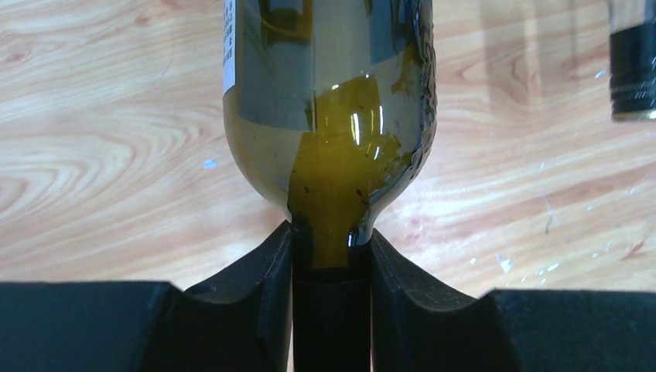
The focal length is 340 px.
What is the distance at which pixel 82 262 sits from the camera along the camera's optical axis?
0.712ft

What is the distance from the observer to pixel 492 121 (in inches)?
9.51

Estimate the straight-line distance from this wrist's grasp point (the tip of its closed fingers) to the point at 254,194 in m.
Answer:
0.094

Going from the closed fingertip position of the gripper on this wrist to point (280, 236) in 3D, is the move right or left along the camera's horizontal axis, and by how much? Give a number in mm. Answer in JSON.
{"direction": "left", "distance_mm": 19}

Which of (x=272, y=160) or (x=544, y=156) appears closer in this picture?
(x=272, y=160)

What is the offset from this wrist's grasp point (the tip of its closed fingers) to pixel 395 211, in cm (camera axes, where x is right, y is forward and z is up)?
(4.5, 9.2, 0.3)

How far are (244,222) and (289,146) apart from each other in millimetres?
139

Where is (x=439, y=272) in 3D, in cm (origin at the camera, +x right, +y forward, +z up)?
(8.0, 25.3, -6.3)

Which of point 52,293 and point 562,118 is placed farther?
point 562,118

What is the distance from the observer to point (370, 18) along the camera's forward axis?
0.314ft

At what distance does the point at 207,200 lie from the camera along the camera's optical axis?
0.223 meters

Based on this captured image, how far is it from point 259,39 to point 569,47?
249 millimetres

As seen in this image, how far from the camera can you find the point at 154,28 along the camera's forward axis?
204 mm

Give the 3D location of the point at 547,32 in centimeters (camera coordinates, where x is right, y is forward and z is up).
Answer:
(15.4, 23.8, 11.3)

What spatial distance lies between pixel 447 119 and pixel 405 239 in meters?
0.091

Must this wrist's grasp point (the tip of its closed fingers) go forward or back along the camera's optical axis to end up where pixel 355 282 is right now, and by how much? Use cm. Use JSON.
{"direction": "back", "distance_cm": 3.6}

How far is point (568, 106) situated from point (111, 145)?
1.055ft

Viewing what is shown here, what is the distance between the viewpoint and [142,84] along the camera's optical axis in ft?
0.680

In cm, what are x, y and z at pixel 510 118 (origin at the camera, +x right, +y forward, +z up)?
(13.0, 24.3, 5.2)

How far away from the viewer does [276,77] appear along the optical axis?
9.9 cm

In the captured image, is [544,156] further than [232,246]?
Yes

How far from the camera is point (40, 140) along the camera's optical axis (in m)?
0.204

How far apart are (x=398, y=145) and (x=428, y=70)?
27mm

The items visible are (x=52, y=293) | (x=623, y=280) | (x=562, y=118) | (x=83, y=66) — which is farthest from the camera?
(x=623, y=280)

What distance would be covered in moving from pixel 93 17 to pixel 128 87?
0.044m

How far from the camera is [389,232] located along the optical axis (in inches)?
9.56

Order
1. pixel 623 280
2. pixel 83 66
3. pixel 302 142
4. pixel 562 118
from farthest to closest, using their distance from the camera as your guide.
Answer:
pixel 623 280
pixel 562 118
pixel 83 66
pixel 302 142
